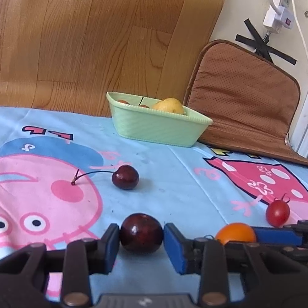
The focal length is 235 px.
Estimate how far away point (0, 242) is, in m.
0.135
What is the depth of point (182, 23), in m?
0.412
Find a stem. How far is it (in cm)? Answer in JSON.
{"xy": [96, 172], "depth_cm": 24.9}
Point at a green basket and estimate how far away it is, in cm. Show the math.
Location: (158, 130)
Edge pixels: (110, 113), (208, 126)
Span in the image = sqrt((208 - 110)**2 + (126 - 113)**2) = 99 px
True span ~ 15.7 cm
Distance from the camera = focal length * true span / span in the image = 235 * 15.7 / 99 = 37.3 cm
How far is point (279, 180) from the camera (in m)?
0.352
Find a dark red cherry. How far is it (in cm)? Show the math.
Location: (141, 232)
Edge pixels: (138, 254), (144, 213)
Span in the image = sqrt((144 - 138)**2 + (254 - 213)**2) = 41 px
True span ~ 2.7 cm
Distance from the camera = focal length * true span / span in the image = 235 * 2.7 / 41 = 15.5 cm
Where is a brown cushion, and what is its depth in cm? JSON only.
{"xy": [243, 100], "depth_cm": 53.6}
